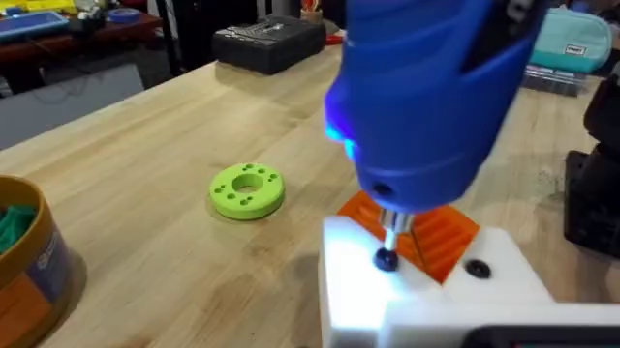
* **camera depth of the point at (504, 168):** 19.4in
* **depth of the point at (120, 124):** 22.3in
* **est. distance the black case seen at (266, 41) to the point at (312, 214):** 18.1in
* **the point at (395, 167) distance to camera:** 4.5in
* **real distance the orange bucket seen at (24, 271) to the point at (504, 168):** 21.3in
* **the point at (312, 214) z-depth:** 16.3in
